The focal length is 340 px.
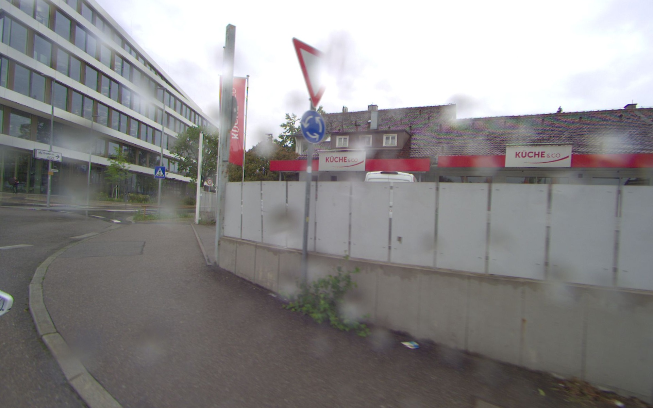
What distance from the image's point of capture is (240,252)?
525 cm

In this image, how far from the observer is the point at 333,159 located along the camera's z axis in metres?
18.9

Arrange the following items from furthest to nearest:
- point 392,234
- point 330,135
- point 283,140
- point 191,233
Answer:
point 283,140 > point 191,233 > point 330,135 > point 392,234

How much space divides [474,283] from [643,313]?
133 cm

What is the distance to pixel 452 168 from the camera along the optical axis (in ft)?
63.1

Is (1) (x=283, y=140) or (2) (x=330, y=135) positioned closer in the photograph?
(2) (x=330, y=135)

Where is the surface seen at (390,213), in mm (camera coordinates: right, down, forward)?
(733, -2, 3903)

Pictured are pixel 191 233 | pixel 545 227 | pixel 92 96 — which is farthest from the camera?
pixel 92 96

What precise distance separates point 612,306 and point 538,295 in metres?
0.55

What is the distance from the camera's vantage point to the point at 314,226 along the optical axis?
14.6 ft

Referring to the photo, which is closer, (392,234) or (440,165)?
(392,234)

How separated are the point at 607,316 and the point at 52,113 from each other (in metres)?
53.1

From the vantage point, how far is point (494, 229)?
11.3 ft

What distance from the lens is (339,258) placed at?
4185 millimetres

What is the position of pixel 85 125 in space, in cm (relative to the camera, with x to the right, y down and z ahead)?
(-3314, -1144, 4581)

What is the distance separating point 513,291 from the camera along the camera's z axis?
3.30 meters

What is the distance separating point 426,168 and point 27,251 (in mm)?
15201

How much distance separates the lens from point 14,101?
35.5 metres

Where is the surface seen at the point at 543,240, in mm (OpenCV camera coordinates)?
(2082, 259, 3242)

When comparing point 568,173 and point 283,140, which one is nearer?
point 568,173

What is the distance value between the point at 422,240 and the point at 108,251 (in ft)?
21.0

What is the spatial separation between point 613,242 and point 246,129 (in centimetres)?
1890

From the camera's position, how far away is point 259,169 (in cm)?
2366
